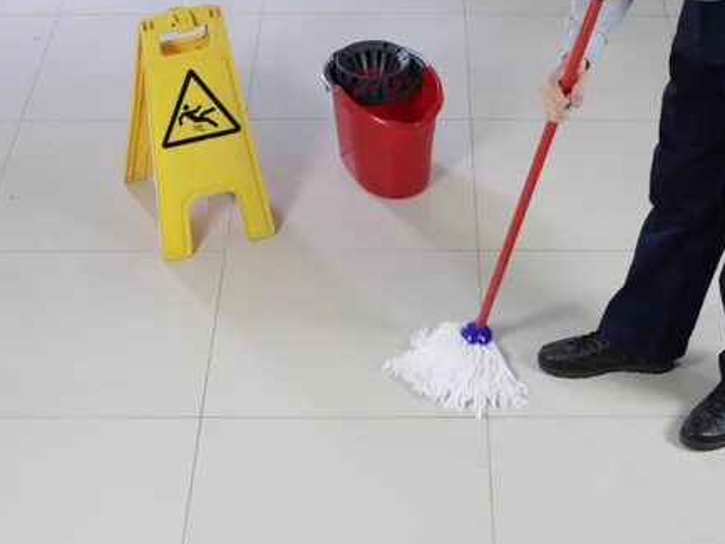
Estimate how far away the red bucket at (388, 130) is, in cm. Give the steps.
Edges: (424, 67), (423, 190)
Physical span ≈ 23.8 cm
Span in pixels = √((424 - 423)² + (190 - 67)²) = 123 px
Focal length ≈ 1140 px
Depth = focal length × physical span / span in pixels = 1140 × 23.8 / 123 = 220.6 cm
